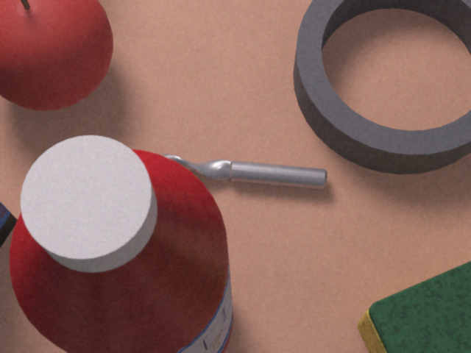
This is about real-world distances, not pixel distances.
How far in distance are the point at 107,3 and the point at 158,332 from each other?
0.219 m

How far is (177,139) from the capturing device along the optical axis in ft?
1.162

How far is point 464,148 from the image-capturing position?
33.3 cm

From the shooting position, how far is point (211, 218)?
0.718ft

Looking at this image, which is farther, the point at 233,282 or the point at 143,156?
the point at 233,282

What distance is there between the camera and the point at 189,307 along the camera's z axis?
20.9 cm

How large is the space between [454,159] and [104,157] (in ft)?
0.684

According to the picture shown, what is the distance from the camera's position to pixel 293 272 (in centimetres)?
33.2

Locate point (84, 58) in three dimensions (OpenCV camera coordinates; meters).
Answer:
(-0.063, -0.050, 0.322)

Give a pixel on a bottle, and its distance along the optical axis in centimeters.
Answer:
(121, 252), 17.5 centimeters

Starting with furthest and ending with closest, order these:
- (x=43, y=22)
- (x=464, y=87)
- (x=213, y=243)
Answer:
(x=464, y=87), (x=43, y=22), (x=213, y=243)

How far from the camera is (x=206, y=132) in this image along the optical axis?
0.355m

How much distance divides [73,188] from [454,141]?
199 millimetres

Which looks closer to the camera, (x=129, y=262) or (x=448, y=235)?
(x=129, y=262)

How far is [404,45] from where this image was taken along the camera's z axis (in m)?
0.370

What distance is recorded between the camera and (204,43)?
0.371 metres

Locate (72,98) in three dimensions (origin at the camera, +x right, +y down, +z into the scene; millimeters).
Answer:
(-71, -34, 333)

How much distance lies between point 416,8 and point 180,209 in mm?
217
